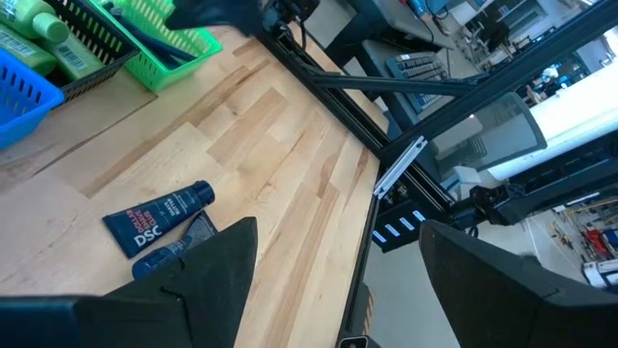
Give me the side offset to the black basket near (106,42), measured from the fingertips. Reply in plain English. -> Just about 23.6 centimeters left.
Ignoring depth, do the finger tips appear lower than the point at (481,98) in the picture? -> Yes.
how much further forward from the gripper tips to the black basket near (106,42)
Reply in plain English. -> Estimated 27.2 centimeters.
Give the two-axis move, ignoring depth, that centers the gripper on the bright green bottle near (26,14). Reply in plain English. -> Roughly 26.8 centimeters left and 9.6 centimeters up.
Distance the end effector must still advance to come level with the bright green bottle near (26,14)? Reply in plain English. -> About 21.6 centimeters, forward only.
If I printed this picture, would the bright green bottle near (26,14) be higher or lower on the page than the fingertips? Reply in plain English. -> In the picture, the bright green bottle near (26,14) appears higher than the fingertips.
